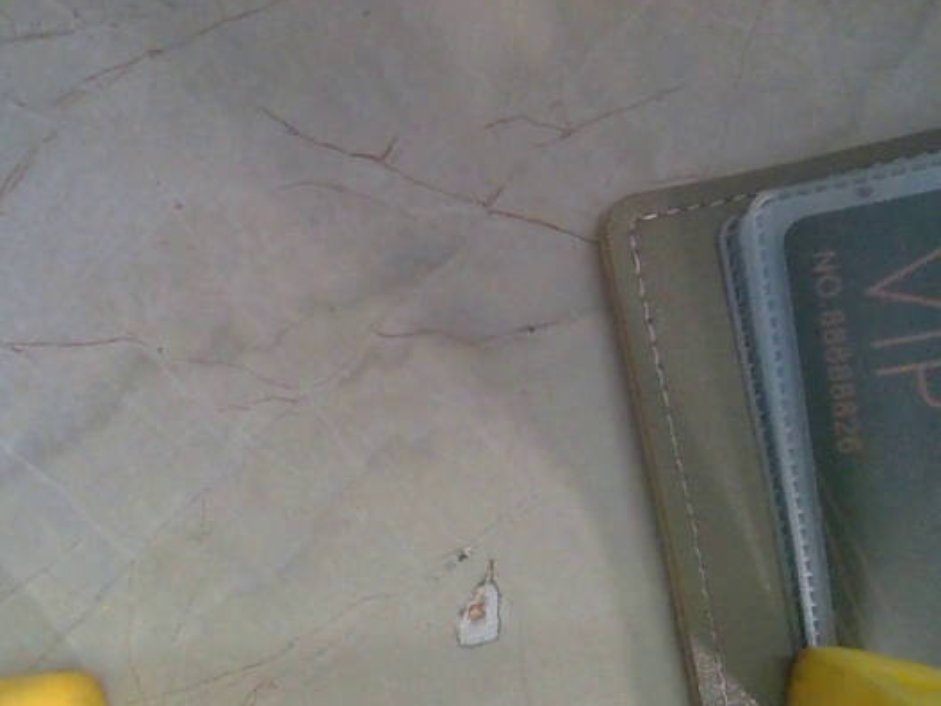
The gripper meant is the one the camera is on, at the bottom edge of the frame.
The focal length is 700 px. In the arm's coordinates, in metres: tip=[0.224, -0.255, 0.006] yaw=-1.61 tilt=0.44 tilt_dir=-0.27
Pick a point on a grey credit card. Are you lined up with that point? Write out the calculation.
Grey credit card: pixel (872, 277)
Spot straight below the gripper: (437, 687)
Gap right in the picture ≈ 0.053 m
Gap up in the picture ≈ 0.052 m
Picture right, in the arm's axes = (cos(yaw), sin(yaw)) = (cos(-1.61), sin(-1.61)) = (-0.039, -0.999)
Picture up, in the arm's axes = (-sin(yaw), cos(yaw)) = (0.999, -0.039)
Move = gap right × picture right + gap up × picture up = 0.053 × (-0.039, -0.999) + 0.052 × (0.999, -0.039) = (0.050, -0.055) m
New position = tip + move = (0.224, -0.255) + (0.050, -0.055) = (0.274, -0.310) m
Distance to move = √(0.050² + (-0.055)²) = 0.074 m
Lined up (within 0.02 m)? 0.074 ≥ 0.02, so no
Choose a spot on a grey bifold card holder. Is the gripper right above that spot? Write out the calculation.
Grey bifold card holder: pixel (817, 305)
Spot straight below the gripper: (437, 687)
Gap right in the picture ≈ 0.047 m
Gap up in the picture ≈ 0.049 m
Picture right, in the arm's axes = (cos(yaw), sin(yaw)) = (cos(-1.61), sin(-1.61)) = (-0.039, -0.999)
Picture up, in the arm's axes = (-sin(yaw), cos(yaw)) = (0.999, -0.039)
Move = gap right × picture right + gap up × picture up = 0.047 × (-0.039, -0.999) + 0.049 × (0.999, -0.039) = (0.047, -0.049) m
New position = tip + move = (0.224, -0.255) + (0.047, -0.049) = (0.271, -0.304) m
Distance to move = √(0.047² + (-0.049)²) = 0.068 m
Lined up (within 0.02 m)? 0.068 ≥ 0.02, so no
